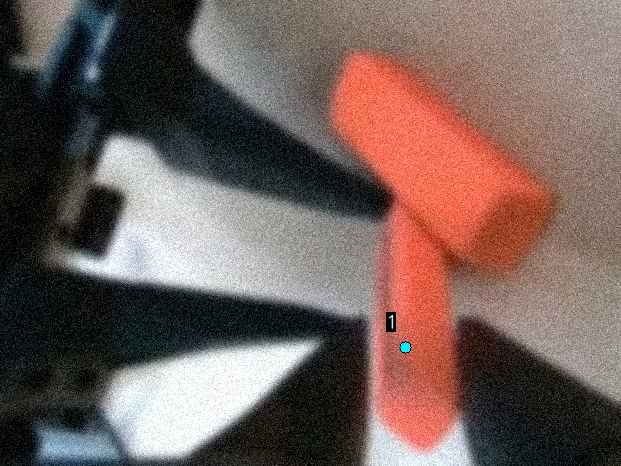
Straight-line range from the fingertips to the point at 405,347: 0.5 centimeters.
